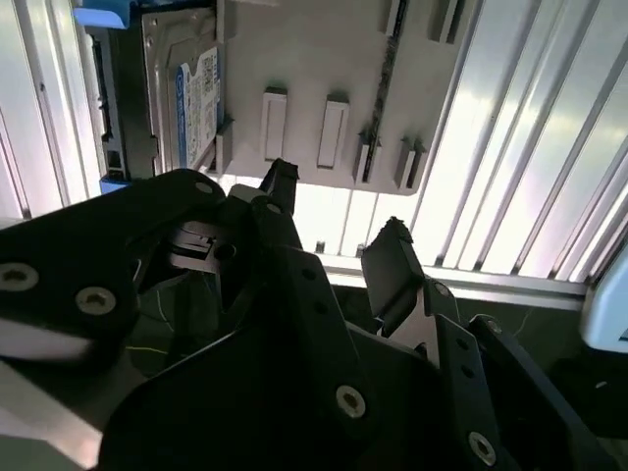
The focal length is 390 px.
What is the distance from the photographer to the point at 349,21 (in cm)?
26.9

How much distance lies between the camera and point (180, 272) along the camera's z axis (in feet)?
0.336

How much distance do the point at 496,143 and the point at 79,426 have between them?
342 millimetres

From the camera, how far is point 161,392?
6.0 centimetres

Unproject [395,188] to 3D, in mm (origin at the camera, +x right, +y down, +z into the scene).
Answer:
(72, -39, 337)

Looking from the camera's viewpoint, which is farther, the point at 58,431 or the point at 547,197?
the point at 547,197

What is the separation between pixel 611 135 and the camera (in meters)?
0.317

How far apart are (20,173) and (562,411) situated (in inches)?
16.40

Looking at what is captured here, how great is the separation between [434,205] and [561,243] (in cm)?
13.6

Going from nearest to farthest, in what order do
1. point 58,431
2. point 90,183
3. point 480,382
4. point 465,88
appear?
1. point 58,431
2. point 480,382
3. point 465,88
4. point 90,183

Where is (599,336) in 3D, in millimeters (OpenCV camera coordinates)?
(292, 104, 392)

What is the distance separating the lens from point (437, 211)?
358 millimetres

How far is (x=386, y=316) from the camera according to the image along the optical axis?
5.13 inches

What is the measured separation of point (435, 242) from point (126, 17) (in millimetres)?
315

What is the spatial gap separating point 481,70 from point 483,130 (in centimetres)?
4.8

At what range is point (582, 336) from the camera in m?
0.405

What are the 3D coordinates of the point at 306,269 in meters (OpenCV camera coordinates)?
(-0.001, 0.008, 0.090)

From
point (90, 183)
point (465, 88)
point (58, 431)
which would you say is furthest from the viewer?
point (90, 183)

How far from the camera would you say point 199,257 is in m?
0.109

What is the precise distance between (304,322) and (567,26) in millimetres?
321

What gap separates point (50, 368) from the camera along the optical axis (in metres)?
0.059

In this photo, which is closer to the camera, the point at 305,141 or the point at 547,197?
the point at 305,141

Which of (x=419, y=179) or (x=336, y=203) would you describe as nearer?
(x=419, y=179)
